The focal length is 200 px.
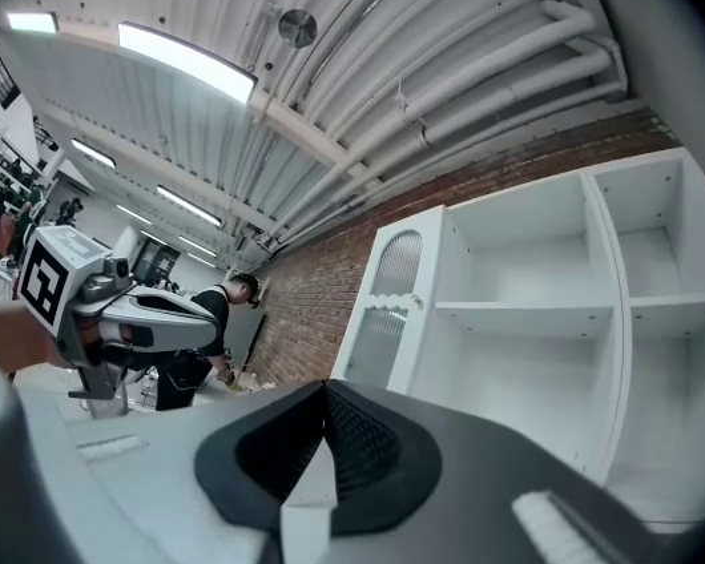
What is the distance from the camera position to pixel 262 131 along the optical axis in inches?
58.28

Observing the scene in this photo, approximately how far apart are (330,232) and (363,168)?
73.6 cm

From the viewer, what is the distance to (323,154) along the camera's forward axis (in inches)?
53.88

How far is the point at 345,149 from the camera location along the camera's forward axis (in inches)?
58.98

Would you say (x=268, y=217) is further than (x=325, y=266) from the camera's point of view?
Yes

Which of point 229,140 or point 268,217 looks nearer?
point 229,140

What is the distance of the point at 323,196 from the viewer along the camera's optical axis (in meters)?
1.75

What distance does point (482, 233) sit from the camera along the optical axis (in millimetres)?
614

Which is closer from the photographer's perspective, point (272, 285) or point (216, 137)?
point (216, 137)

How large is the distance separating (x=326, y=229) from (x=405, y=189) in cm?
102.7

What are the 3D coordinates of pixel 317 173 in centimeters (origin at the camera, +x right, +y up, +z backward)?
(-33.8, 110.2, -188.1)

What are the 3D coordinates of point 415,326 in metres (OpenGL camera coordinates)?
(0.159, -0.111, -0.494)

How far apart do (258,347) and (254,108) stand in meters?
2.39

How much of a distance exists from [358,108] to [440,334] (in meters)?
1.48

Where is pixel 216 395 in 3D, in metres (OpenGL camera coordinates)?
(-0.936, -0.804, -1.106)

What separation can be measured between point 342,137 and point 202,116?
1464 mm

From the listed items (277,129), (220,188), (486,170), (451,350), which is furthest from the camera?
(220,188)

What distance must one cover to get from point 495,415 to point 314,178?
2241 millimetres

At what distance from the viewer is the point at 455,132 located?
2.809ft

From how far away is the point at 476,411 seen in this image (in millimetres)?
473

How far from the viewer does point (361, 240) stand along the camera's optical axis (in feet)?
4.97

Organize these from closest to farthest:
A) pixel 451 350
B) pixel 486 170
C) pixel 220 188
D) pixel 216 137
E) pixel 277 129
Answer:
pixel 451 350
pixel 486 170
pixel 277 129
pixel 216 137
pixel 220 188

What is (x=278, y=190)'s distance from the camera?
2295mm
